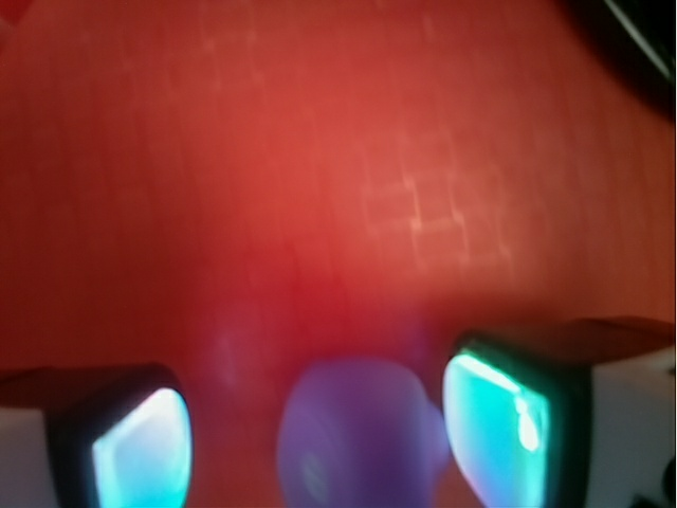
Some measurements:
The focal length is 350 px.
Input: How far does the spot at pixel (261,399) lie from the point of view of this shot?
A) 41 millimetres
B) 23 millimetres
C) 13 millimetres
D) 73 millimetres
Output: D
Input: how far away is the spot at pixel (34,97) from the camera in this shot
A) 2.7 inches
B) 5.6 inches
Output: A
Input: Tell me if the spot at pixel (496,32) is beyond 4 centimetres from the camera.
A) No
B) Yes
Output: B
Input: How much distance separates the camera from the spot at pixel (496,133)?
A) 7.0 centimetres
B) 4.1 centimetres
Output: A
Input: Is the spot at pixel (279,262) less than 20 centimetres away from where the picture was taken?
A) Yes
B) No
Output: A
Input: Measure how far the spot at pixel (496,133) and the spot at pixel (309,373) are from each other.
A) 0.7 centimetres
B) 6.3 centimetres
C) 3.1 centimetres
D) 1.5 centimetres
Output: B
